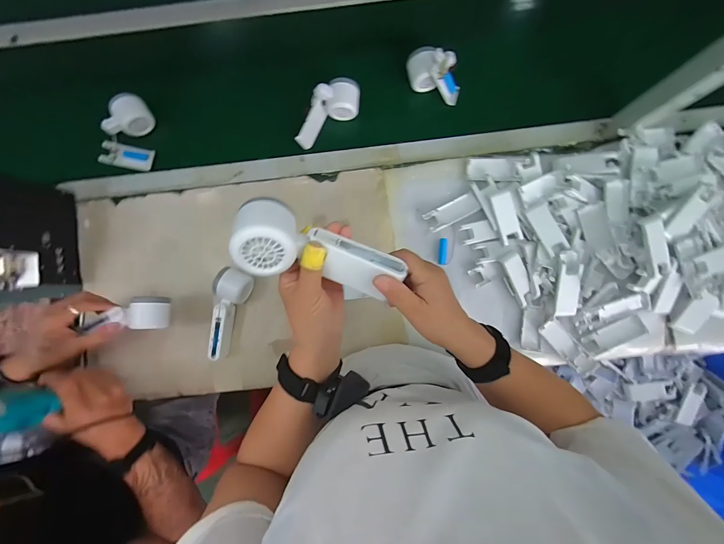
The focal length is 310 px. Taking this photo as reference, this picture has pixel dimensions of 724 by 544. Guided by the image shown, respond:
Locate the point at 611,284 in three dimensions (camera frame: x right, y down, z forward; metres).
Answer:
(0.444, 0.022, 0.554)

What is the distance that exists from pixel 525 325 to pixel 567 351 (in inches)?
3.14

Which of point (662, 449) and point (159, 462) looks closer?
point (159, 462)

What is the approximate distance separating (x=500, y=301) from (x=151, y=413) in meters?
0.781

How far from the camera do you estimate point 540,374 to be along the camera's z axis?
0.351 m

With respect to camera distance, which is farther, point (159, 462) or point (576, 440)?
point (159, 462)

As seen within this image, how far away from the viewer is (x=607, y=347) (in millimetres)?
555

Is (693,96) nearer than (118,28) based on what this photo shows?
Yes

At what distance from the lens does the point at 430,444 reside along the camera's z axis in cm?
24.6

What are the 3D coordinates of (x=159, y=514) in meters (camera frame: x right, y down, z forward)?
(-0.323, 0.387, 0.498)

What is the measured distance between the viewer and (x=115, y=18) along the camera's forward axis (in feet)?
2.081

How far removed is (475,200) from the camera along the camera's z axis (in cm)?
57.8

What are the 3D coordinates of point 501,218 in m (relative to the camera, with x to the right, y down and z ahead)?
(0.252, -0.097, 0.563)

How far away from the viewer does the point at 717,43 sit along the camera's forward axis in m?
0.395

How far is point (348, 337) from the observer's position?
1.959 feet

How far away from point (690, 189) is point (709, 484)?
65.5cm

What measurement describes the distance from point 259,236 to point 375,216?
0.366 meters

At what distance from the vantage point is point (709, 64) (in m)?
0.408

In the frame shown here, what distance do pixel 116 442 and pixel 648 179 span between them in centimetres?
95.0

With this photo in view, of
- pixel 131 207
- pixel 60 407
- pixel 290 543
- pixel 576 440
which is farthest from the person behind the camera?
pixel 131 207

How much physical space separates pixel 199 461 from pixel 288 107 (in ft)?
2.721

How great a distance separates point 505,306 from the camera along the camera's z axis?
57.4 cm

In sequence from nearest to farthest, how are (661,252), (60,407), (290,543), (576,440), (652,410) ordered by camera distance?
(290,543) → (576,440) → (60,407) → (661,252) → (652,410)
